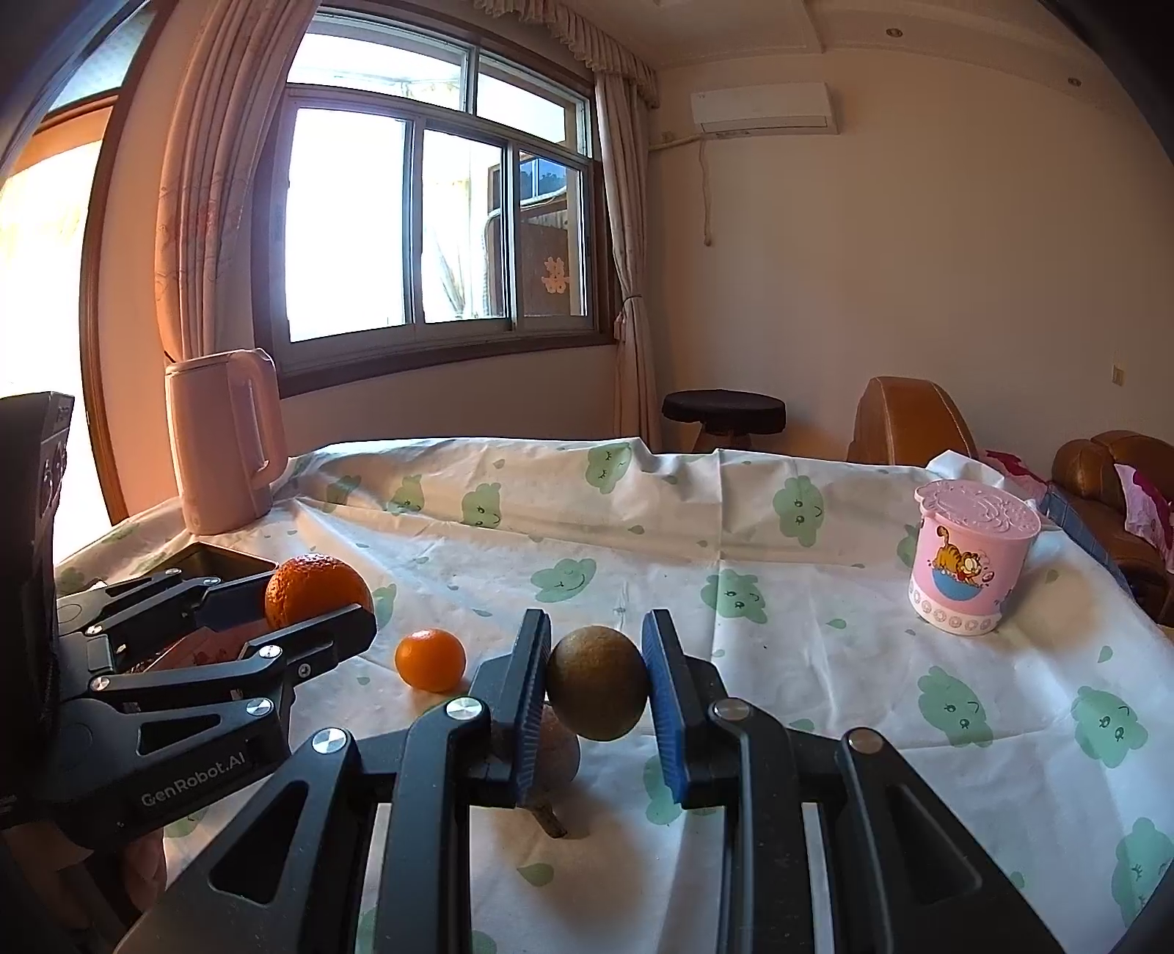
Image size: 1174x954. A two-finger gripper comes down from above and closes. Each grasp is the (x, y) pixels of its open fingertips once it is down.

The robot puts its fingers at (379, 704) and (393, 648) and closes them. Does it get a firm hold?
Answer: No

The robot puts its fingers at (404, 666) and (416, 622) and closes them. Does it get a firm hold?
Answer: No

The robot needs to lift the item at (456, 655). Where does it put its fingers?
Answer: [[379, 650], [499, 690]]

